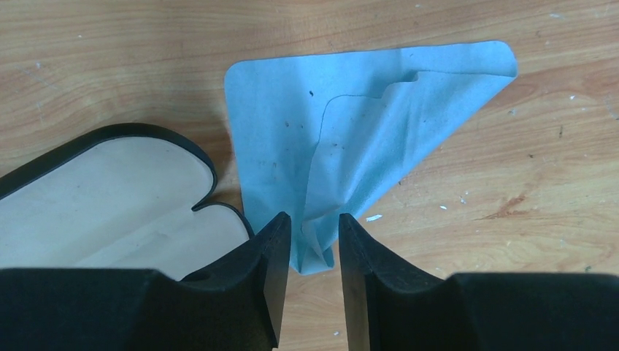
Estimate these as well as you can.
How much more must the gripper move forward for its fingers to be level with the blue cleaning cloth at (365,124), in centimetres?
3.6
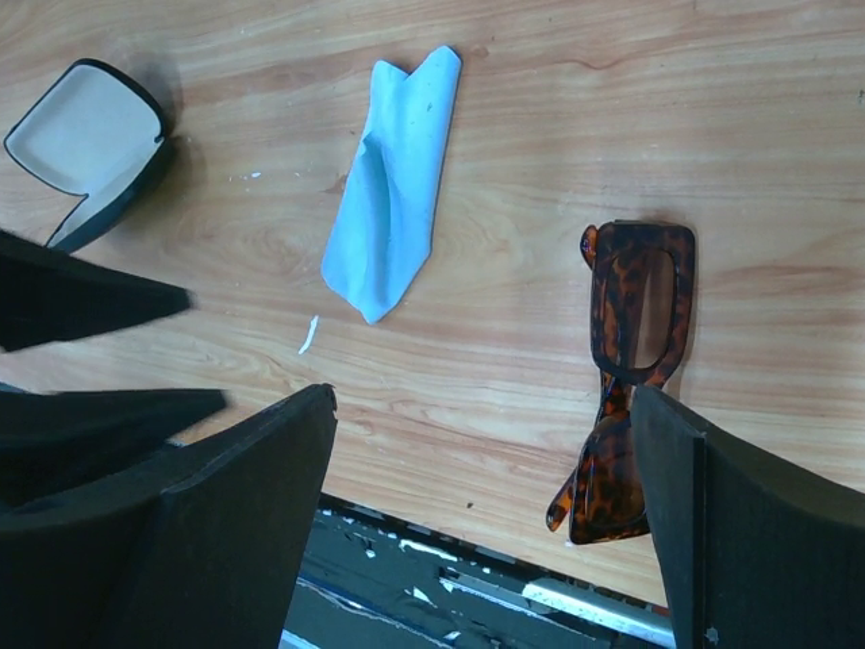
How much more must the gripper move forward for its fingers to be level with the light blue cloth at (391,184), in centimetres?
17.4
